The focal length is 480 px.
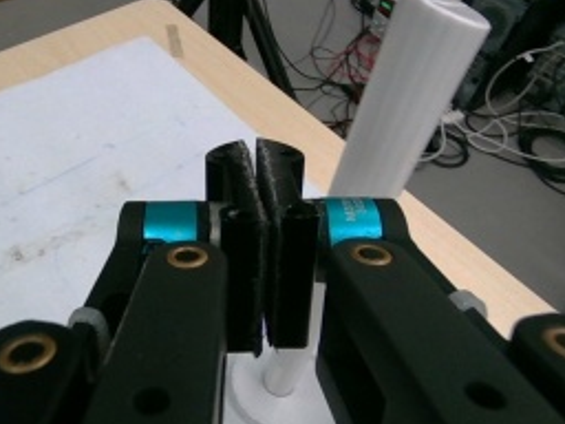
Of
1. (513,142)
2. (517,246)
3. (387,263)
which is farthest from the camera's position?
(513,142)

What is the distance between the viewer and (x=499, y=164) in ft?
4.641

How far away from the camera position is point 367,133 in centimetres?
12.0

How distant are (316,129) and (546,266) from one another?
97.8 cm

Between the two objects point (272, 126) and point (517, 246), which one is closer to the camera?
point (272, 126)

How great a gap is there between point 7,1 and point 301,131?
1.642 metres

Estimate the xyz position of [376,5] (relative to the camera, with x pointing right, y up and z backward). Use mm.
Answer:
(331, 744, -1788)

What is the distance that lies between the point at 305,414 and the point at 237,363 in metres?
0.049

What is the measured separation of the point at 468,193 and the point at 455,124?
9.91 inches

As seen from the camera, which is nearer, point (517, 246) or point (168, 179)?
point (168, 179)

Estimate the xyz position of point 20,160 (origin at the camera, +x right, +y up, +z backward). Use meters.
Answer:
(-0.224, 0.045, -0.384)

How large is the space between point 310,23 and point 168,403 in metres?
1.842

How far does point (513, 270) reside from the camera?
3.973 ft

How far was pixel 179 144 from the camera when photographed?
41.9 centimetres

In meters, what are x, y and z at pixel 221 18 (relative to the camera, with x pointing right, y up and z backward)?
(-0.164, 0.519, -1.274)

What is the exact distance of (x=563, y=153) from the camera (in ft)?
4.797

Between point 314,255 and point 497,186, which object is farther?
point 497,186

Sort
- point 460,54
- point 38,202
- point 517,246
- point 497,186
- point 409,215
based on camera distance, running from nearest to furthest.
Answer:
point 460,54 < point 38,202 < point 409,215 < point 517,246 < point 497,186

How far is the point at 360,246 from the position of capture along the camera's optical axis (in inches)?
3.12

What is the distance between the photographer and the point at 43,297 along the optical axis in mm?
316

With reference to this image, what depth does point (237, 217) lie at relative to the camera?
0.088 m

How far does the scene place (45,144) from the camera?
0.398 meters

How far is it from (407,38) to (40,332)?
8.9 cm
